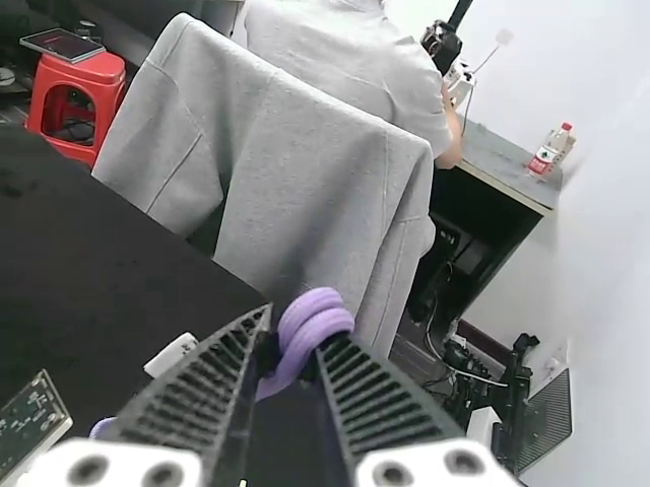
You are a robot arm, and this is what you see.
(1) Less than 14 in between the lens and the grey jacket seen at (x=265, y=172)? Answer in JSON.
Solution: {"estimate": false}
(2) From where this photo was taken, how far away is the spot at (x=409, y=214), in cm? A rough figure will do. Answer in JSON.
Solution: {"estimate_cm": 77}
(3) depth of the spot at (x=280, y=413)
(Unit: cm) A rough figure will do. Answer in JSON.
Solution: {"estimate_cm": 50}
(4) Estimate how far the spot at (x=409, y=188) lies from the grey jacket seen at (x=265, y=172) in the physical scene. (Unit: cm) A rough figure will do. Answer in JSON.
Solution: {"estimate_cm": 24}
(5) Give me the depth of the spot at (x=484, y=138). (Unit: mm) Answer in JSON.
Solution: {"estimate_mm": 1974}
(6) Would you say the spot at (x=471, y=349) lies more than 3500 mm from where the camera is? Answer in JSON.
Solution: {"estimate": false}
